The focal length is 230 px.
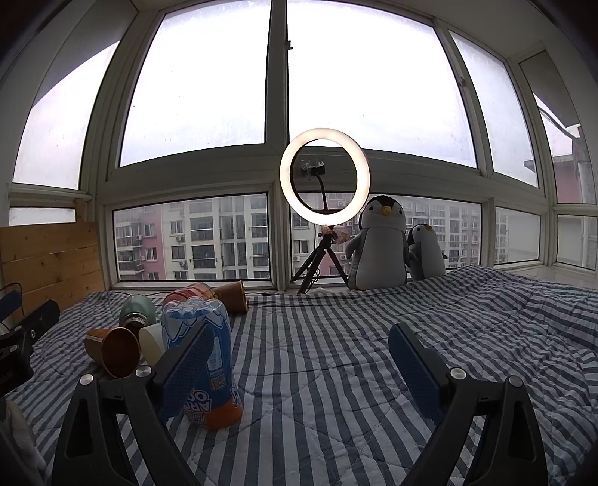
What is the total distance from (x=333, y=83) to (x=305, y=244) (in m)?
0.60

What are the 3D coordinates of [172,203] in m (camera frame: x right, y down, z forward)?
(-0.437, -0.194, 0.692)

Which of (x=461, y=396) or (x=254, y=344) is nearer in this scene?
(x=461, y=396)

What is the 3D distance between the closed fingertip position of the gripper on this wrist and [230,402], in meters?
0.13

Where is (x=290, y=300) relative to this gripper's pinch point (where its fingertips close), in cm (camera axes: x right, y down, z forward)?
(-2.2, 6.2, 42.2)

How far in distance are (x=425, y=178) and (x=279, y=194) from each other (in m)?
0.51

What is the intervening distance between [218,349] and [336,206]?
1.842 ft

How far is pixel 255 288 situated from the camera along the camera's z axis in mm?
705

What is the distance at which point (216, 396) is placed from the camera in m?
0.17

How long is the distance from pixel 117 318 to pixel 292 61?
3.233 feet

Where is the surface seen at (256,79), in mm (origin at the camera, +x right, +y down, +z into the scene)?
(-152, -630, 613)

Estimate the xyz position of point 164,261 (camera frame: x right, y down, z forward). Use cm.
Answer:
(-48.1, 0.6, 72.4)

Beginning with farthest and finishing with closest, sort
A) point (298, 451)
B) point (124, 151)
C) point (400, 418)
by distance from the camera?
point (124, 151)
point (400, 418)
point (298, 451)

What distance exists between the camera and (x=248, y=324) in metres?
0.43

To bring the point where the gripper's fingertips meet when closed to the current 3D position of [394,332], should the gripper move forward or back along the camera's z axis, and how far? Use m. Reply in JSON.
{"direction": "back", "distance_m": 0.028}

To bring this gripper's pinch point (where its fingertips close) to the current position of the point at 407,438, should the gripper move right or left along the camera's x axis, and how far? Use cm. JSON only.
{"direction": "right", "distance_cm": 9.7}

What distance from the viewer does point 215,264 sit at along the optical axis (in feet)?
2.43

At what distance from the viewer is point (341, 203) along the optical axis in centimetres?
65.7

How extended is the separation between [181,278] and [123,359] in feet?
1.75

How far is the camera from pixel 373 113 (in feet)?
2.25

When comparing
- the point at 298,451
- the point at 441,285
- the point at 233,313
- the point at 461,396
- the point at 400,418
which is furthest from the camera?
the point at 441,285

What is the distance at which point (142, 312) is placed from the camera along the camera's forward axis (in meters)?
0.32

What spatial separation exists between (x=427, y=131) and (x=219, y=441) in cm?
104.8

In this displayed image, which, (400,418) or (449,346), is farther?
(449,346)

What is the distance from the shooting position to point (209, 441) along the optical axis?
15.0cm

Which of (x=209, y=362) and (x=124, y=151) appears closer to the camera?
(x=209, y=362)

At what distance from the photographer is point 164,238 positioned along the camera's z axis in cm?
71.1
